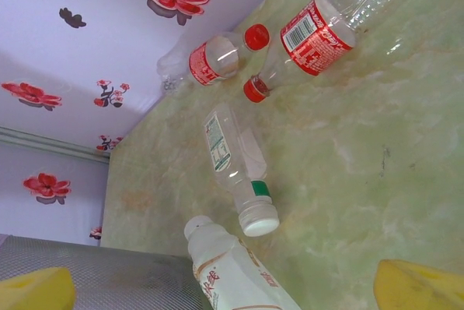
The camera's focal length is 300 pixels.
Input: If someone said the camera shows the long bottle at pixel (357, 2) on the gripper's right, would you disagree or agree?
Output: agree
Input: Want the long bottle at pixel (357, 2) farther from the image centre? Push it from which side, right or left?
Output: left
